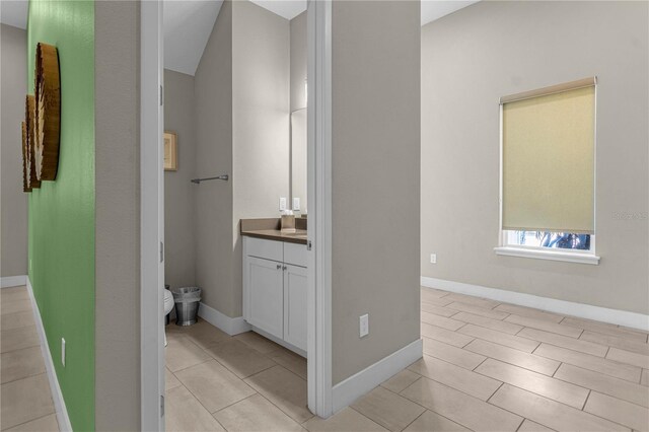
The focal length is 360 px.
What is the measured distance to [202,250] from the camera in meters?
3.28

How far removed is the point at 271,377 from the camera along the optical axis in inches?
82.8

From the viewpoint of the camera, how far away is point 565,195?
3213 mm

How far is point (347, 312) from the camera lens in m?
1.84

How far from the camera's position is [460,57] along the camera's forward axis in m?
3.91

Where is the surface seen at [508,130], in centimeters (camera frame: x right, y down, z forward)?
(186, -87, 359)

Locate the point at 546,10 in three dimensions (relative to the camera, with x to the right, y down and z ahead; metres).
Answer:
(2.04, -1.89, 3.27)

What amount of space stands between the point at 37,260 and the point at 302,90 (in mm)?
2541

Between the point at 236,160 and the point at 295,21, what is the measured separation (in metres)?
1.42

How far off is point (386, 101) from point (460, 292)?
2688 mm

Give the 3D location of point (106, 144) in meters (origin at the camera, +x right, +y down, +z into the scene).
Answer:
(-0.66, -0.22, 1.08)

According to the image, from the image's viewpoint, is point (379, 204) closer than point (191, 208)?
Yes

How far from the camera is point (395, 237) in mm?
2146

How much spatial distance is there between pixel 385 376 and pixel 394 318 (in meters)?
0.33

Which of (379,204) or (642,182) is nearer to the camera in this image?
(379,204)

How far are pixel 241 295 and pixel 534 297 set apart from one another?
8.98ft

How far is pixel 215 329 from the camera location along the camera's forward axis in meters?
2.94

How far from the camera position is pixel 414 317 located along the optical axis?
7.53 feet

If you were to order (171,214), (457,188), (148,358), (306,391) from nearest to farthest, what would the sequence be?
1. (148,358)
2. (306,391)
3. (171,214)
4. (457,188)

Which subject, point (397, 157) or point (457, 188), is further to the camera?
point (457, 188)

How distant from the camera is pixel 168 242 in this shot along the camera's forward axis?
329 cm

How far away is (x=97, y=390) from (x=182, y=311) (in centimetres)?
200

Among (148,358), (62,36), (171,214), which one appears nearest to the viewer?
(148,358)
